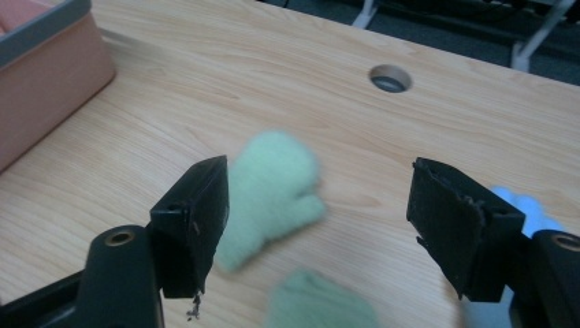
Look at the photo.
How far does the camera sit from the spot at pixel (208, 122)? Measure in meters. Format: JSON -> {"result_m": 0.29}
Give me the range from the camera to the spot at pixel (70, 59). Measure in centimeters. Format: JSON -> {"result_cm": 26}
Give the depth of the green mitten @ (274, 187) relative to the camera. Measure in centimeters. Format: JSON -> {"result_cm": 23}
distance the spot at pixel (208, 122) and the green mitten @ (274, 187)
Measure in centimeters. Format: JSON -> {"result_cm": 11}
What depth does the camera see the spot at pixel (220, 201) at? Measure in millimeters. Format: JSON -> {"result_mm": 92}
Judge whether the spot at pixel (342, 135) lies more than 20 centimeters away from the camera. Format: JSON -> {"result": true}
